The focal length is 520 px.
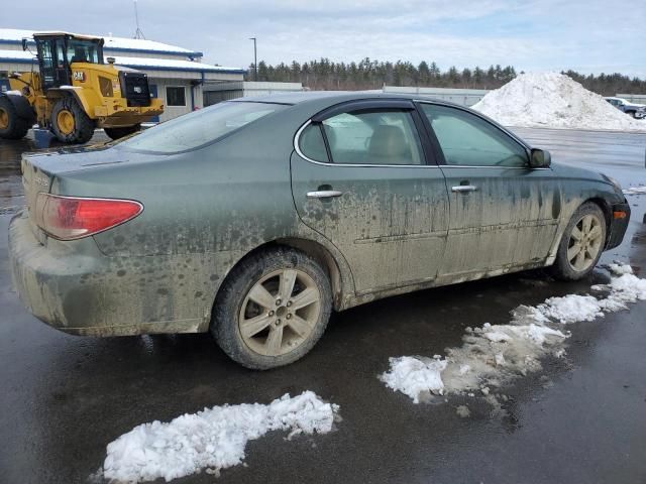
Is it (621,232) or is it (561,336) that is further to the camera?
(621,232)

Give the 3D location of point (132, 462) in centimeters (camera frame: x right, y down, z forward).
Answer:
(-84, 97, 230)

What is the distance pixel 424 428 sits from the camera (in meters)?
2.64

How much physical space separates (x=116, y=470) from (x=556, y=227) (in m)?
3.70

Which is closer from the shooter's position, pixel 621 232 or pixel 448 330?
pixel 448 330

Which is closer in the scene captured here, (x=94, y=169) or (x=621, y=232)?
(x=94, y=169)

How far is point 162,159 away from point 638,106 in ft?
175

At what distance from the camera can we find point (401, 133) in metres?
3.56

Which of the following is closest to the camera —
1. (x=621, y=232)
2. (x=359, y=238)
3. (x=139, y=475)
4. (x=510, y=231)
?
(x=139, y=475)

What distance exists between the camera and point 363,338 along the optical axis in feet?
11.9

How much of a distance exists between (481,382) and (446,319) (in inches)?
36.4

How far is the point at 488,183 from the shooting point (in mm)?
3797

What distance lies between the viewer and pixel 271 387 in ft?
9.63

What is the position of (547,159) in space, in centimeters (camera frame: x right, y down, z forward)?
(175, -64, 409)

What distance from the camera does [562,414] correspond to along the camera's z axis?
2.78m

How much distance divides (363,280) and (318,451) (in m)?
1.19

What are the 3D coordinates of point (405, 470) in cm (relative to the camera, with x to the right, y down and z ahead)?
(37, 103, 235)

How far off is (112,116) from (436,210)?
1456cm

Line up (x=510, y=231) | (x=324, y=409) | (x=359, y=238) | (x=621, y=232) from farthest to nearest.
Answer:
(x=621, y=232), (x=510, y=231), (x=359, y=238), (x=324, y=409)

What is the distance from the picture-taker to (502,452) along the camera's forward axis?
97.4 inches

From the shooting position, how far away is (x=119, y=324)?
2.64 meters

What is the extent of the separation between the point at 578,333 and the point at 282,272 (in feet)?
7.36

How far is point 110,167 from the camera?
2641 millimetres
